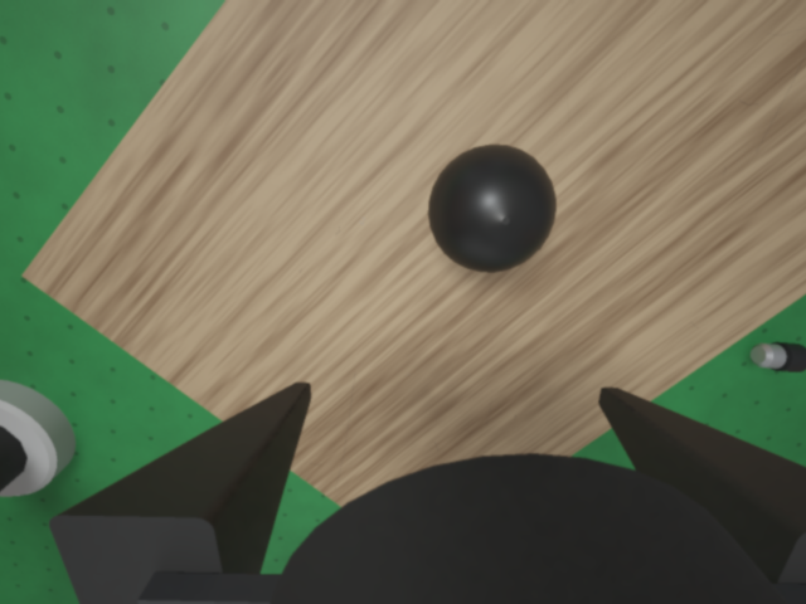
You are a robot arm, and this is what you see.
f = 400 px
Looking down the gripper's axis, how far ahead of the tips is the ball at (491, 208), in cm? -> 6.2 centimetres
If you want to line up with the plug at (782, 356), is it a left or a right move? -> Right
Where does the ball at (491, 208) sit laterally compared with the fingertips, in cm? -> Right by 2.1 centimetres
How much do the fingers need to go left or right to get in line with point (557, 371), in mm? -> Right by 91 millimetres
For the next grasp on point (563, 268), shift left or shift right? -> Right
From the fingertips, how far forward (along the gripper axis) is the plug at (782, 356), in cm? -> 11.7 centimetres
